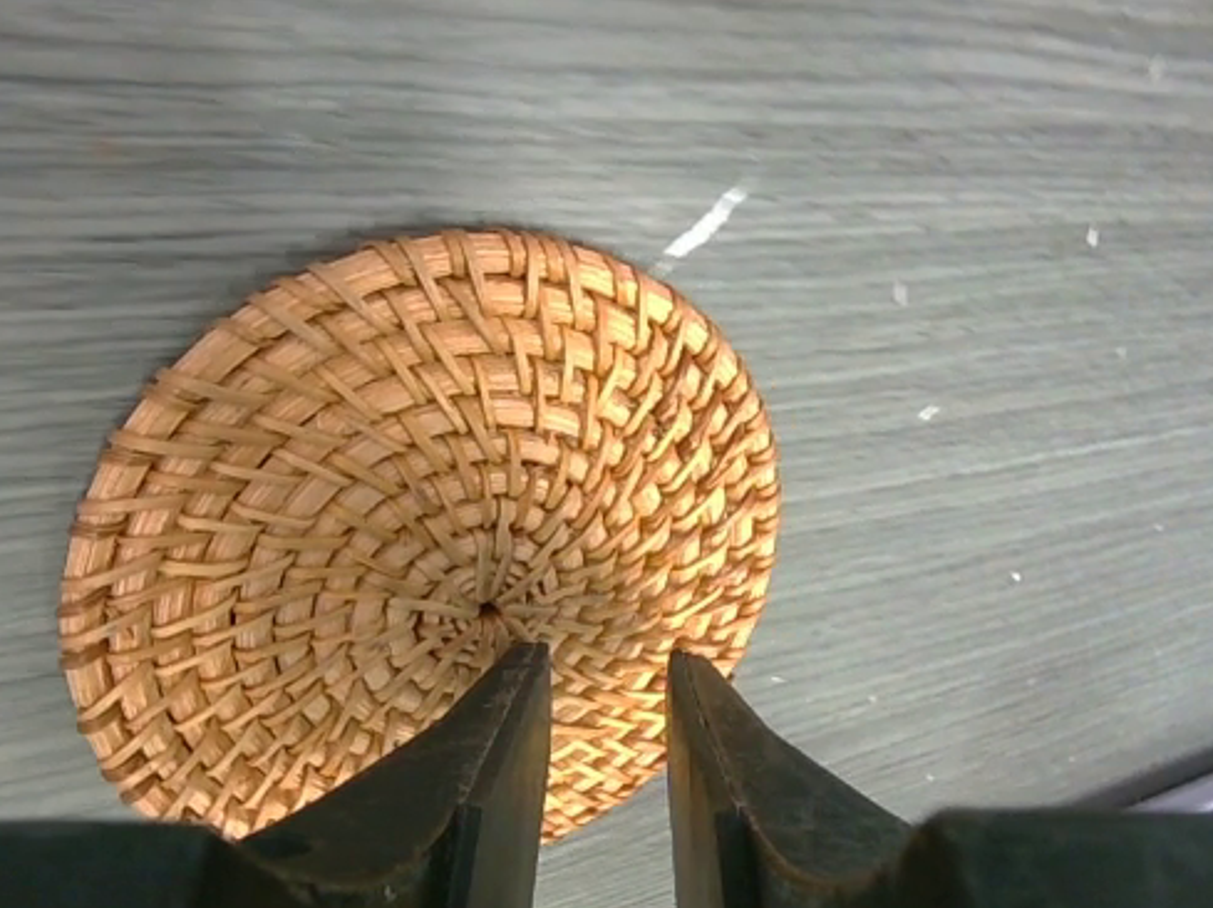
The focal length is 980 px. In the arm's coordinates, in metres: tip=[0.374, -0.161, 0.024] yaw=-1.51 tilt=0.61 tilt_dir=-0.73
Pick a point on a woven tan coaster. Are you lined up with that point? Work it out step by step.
Woven tan coaster: pixel (415, 522)
Spot straight below the gripper: (588, 650)
Offset right in the image: about -0.025 m
Offset up in the image: about 0.028 m
Image right, in the arm's axes = (cos(yaw), sin(yaw)) = (cos(-1.51), sin(-1.51)) = (0.061, -0.998)
Image up, in the arm's axes = (-sin(yaw), cos(yaw)) = (0.998, 0.061)
Move = offset right * image right + offset up * image up = -0.025 * (0.061, -0.998) + 0.028 * (0.998, 0.061) = (0.026, 0.027) m
New position = tip + move = (0.374, -0.161) + (0.026, 0.027) = (0.400, -0.134) m
Distance to move = sqrt(0.026^2 + 0.027^2) = 0.037 m
Lined up (within 0.02 m)? 0.037 >= 0.02, so no
